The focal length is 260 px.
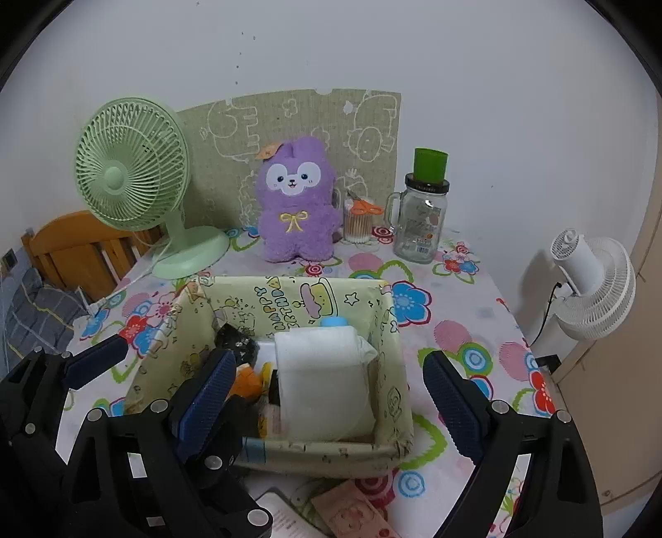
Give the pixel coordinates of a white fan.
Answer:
(592, 282)

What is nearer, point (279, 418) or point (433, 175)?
point (279, 418)

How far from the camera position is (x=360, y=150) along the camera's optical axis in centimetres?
43.5

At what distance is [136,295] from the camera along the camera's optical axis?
36.1cm

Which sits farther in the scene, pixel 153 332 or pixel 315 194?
pixel 315 194

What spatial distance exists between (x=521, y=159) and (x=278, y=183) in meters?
0.53

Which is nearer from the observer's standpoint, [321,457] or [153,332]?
[321,457]

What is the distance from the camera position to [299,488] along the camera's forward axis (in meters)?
0.17

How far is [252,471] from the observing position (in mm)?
174

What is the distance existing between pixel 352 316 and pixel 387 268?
7.33 inches

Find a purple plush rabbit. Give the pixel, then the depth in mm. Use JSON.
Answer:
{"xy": [296, 203], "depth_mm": 384}

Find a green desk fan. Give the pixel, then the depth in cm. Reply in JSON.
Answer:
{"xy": [137, 182], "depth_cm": 25.3}

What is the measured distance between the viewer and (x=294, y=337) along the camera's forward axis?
18.6 cm

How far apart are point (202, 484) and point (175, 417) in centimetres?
2.6

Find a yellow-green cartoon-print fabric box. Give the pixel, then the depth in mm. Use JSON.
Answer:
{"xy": [389, 331], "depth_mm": 186}

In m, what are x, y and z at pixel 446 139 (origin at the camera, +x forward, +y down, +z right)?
(0.404, -0.283, 0.231)

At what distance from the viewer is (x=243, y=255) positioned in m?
0.45

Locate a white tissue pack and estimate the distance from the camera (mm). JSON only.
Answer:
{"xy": [323, 381], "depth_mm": 170}

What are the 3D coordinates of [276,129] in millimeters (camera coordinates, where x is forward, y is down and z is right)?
(410, -290, -100)

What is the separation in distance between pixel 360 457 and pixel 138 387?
162 millimetres

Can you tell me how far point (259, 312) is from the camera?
249 millimetres

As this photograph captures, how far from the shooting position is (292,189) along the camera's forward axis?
38.5 centimetres

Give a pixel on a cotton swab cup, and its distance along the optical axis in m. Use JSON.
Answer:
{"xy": [358, 222], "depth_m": 0.445}
